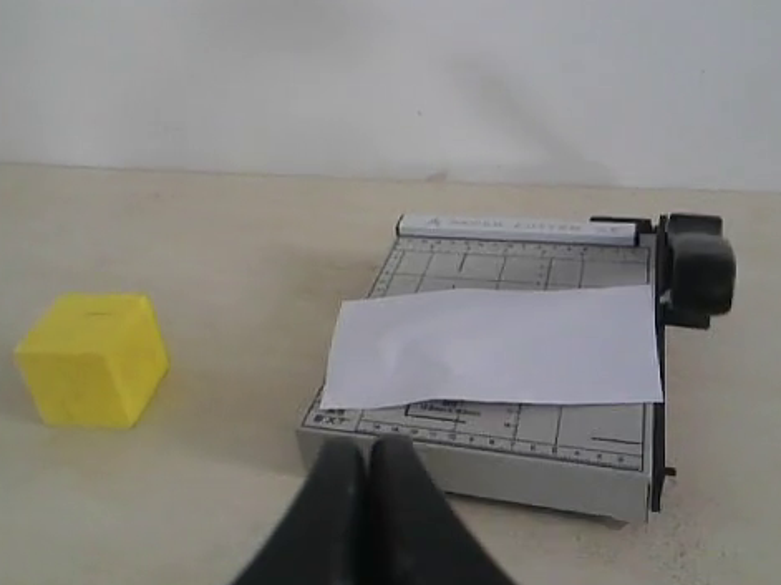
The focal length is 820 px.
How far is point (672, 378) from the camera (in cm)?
48.5
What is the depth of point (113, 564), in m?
0.42
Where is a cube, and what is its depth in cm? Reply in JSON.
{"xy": [92, 362], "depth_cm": 48.0}
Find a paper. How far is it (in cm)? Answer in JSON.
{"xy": [485, 345], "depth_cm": 46.6}
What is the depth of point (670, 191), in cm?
67.5
